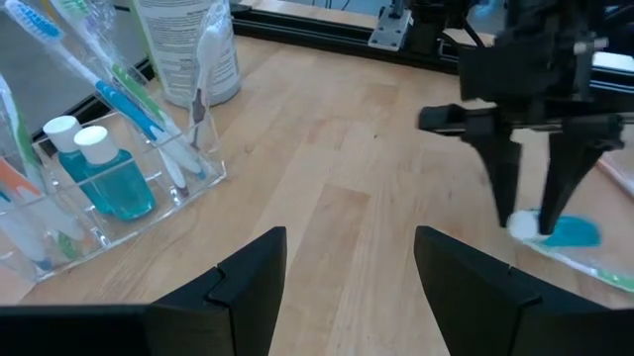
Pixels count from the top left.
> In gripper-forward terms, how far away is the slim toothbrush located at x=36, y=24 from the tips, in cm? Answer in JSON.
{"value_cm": 13.9}
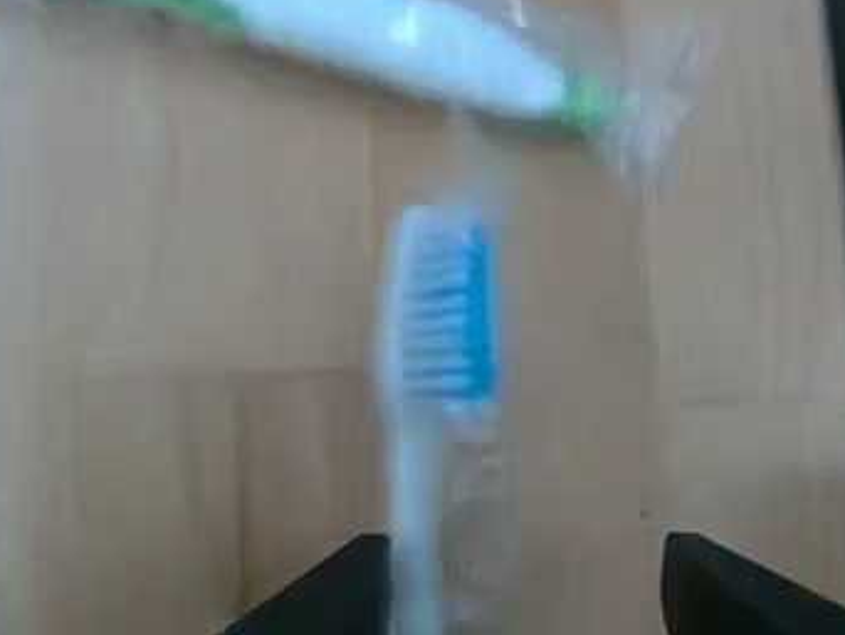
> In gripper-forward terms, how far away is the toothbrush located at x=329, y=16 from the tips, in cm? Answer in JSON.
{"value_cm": 3.2}
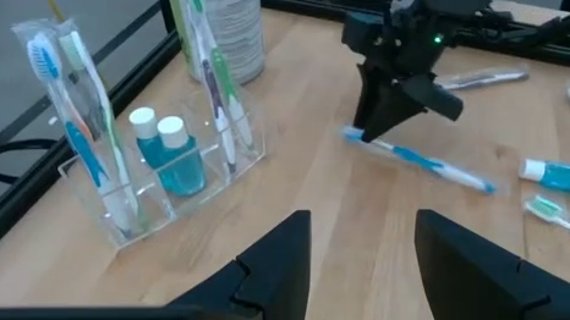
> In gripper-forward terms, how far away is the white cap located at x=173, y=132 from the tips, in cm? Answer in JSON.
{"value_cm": 23.4}
